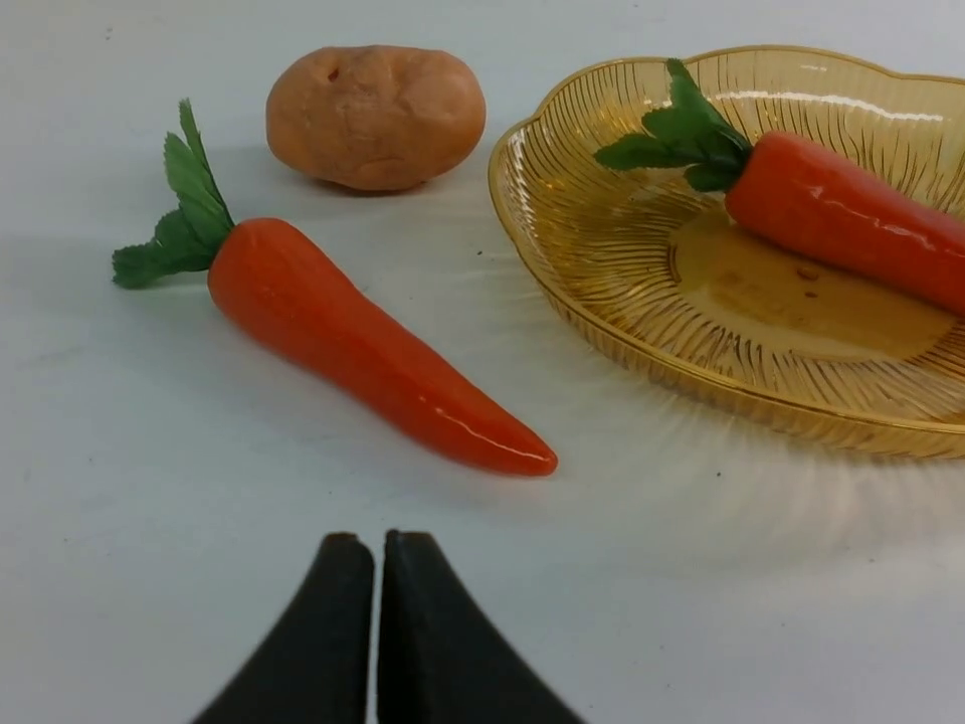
- Imagine someone sliding the potato over to the carrot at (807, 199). Right or left, in the image?
- Right.
- Please say whether the potato is narrow enough for gripper fingers that open to 10 centimetres. (yes/no)
- Yes.
